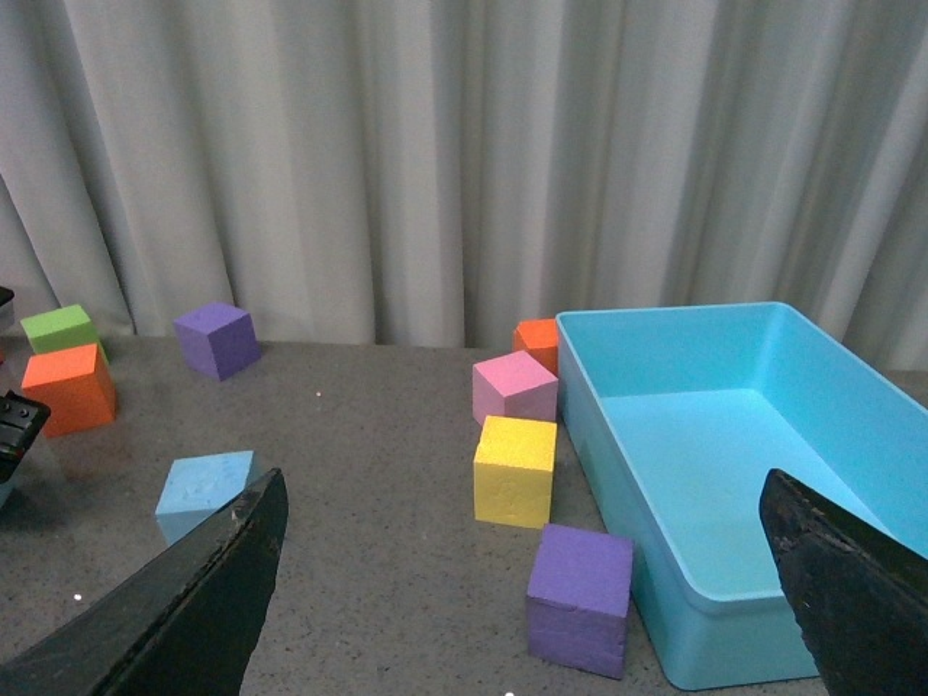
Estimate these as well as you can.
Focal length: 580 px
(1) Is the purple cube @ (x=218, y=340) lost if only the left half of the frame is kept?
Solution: no
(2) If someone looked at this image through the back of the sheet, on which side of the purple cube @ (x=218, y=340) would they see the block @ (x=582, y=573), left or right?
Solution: left
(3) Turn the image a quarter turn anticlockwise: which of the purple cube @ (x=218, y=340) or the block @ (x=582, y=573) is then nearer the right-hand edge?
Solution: the block
